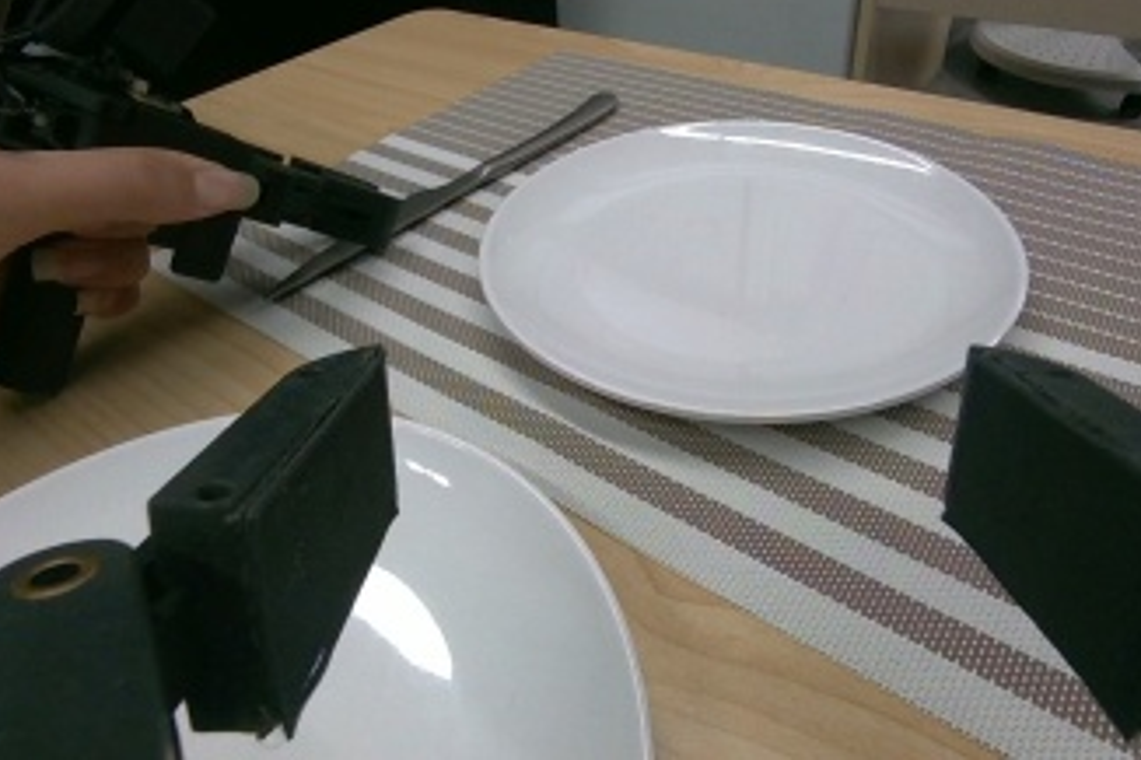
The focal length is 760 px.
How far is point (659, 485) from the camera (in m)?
0.224
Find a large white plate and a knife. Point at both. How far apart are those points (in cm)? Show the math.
Large white plate: pixel (750, 271), depth ≈ 29.8 cm
Knife: pixel (425, 201), depth ≈ 35.5 cm
Offset across the image ≈ 14.6 cm
Depth offset = 35.5 − 29.8 = 5.7 cm
Distance = √(offset across the image² + depth offset²) = √(14.6² + 5.7²) = 15.7 cm
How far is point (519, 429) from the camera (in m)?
0.245
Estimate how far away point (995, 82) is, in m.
1.802
